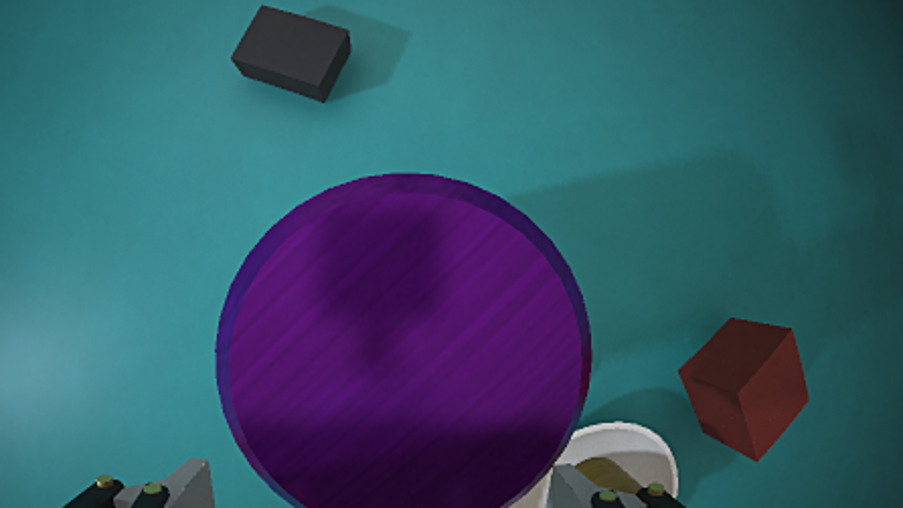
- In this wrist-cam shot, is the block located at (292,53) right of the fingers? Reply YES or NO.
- NO
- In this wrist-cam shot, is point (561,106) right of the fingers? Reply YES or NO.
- YES
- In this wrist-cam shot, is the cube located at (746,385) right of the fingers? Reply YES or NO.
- YES
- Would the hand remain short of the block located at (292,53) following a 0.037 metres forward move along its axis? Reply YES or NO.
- YES
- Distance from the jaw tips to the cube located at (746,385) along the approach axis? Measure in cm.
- roughly 3.0 centimetres
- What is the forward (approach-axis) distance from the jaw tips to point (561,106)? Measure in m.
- roughly 0.079 metres
